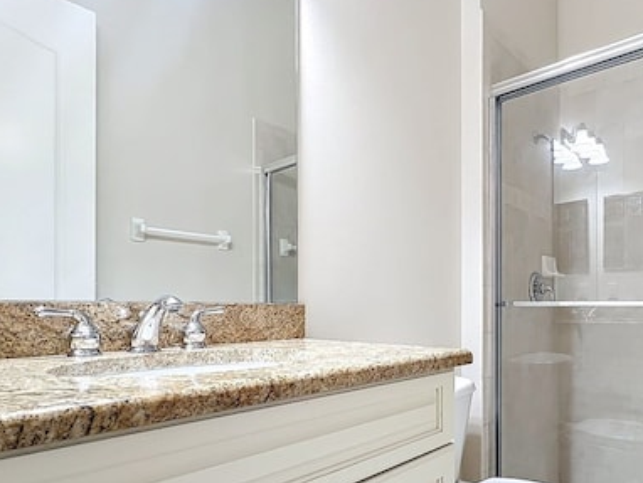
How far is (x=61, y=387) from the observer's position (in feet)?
2.01

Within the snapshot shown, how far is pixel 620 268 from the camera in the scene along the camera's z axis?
1962 millimetres

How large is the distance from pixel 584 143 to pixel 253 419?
204cm

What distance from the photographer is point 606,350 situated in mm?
1989

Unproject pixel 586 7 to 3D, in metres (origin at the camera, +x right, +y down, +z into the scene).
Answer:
(1.23, -1.07, 2.34)

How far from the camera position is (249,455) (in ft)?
1.98

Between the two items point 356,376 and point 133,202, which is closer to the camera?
point 356,376

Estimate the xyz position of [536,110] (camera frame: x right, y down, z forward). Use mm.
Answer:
(879, -530, 2059)

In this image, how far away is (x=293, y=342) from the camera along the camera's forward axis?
128cm

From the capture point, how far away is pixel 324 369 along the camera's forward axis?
707mm

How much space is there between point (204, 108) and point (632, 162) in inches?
66.6

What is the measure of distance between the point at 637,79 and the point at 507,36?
54cm

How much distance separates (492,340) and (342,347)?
99 centimetres

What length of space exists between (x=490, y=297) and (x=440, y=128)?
0.65 meters

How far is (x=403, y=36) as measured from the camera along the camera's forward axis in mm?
1777

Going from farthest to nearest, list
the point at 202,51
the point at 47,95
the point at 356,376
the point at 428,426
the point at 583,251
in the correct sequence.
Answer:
the point at 583,251, the point at 202,51, the point at 47,95, the point at 428,426, the point at 356,376

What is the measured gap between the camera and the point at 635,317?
191 cm

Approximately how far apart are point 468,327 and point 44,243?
1.39 meters

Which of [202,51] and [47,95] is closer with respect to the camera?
[47,95]

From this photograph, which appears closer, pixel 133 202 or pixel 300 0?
pixel 133 202

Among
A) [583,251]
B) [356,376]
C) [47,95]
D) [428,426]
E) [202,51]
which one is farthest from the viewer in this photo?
[583,251]

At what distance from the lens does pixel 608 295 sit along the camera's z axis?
1969 mm

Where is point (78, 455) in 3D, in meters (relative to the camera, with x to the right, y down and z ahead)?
(-0.22, 0.19, 0.48)
